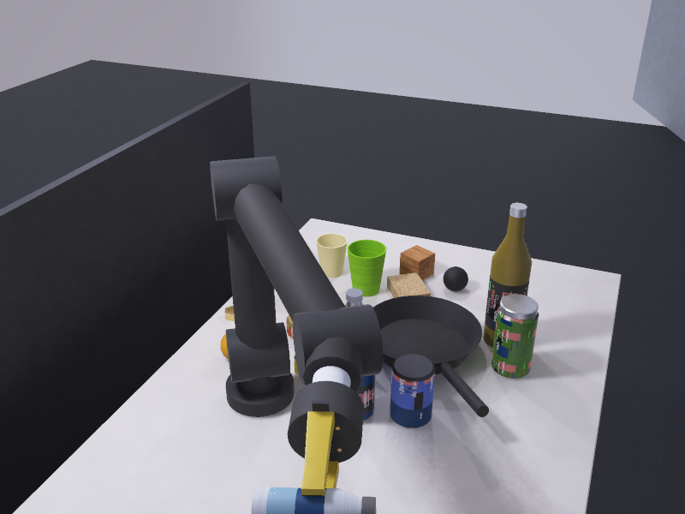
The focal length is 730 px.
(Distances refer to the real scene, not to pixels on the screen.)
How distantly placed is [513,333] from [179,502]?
2.125ft

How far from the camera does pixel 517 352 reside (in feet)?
4.465

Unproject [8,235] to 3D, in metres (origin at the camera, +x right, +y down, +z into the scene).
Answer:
(-0.560, -0.037, 1.231)

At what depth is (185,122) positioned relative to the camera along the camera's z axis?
1659 mm

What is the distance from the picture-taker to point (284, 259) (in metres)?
1.026

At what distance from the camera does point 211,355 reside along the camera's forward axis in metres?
1.463

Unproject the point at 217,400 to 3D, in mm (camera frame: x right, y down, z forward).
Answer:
(-229, 262, 1342)

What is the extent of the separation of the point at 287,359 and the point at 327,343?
36.7cm

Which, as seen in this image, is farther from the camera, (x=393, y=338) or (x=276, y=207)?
(x=393, y=338)

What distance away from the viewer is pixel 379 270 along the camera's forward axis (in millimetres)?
1624

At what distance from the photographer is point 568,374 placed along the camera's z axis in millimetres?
1408

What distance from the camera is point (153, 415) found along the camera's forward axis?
4.284 ft

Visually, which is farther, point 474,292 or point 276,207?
point 474,292

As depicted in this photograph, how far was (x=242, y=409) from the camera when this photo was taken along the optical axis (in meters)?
1.297

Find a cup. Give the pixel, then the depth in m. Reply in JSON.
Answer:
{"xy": [366, 267], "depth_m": 1.605}

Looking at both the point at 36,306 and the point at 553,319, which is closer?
the point at 36,306

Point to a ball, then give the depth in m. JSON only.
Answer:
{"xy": [455, 278], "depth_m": 1.638}

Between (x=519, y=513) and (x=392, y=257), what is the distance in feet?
2.666

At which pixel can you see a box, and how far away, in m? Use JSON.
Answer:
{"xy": [407, 285], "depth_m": 1.641}

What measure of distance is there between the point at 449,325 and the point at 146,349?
690 mm
